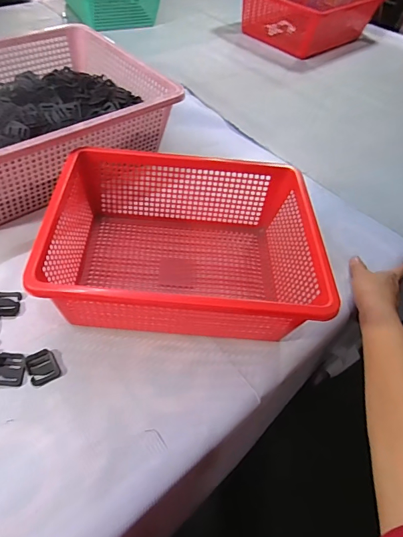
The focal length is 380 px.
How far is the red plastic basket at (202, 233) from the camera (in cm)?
46.3
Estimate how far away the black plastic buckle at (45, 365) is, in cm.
39.9
